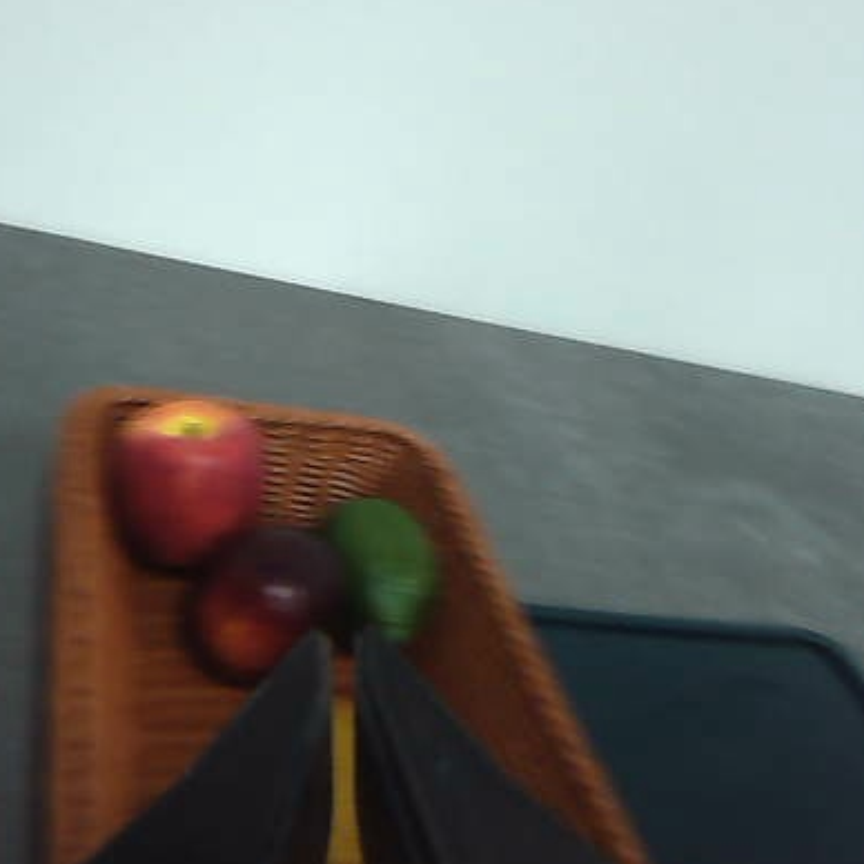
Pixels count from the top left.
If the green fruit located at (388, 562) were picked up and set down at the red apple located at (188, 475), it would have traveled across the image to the left.
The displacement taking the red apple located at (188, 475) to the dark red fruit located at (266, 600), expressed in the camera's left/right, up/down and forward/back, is 36 mm to the right, 47 mm down and 33 mm back.
